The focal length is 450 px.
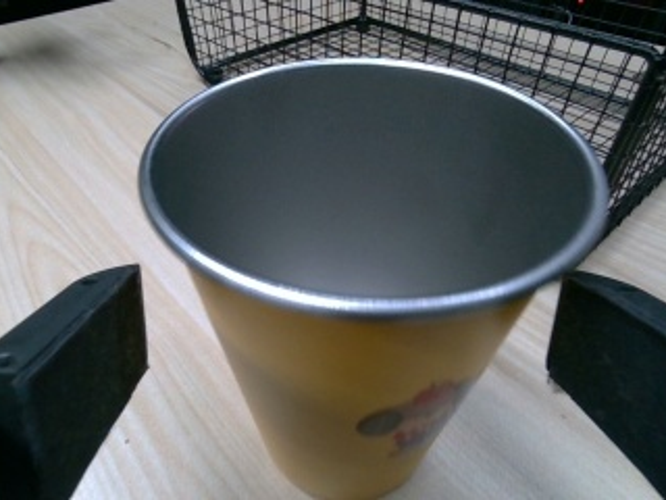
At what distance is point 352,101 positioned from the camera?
12.7 cm

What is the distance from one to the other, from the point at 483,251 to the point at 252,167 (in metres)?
0.064

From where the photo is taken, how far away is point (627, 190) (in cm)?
25.3

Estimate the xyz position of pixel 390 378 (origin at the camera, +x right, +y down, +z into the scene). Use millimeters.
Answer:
(10, 22, 77)

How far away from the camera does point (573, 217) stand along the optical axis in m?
0.082

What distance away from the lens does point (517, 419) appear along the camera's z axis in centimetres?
16.8

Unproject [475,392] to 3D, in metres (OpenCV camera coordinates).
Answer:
(0.054, 0.054, 0.176)

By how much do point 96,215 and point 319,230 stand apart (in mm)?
164

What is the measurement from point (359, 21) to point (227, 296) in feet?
1.554

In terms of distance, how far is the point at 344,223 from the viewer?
14.6 cm

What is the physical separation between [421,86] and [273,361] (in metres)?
0.082

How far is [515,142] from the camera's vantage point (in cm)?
10.7

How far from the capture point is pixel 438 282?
140 mm

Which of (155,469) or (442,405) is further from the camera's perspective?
(155,469)

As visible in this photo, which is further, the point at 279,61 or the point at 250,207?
the point at 279,61

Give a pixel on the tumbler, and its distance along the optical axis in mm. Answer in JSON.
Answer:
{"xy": [371, 271], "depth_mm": 152}

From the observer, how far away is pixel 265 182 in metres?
0.129

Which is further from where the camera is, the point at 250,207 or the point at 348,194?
the point at 348,194
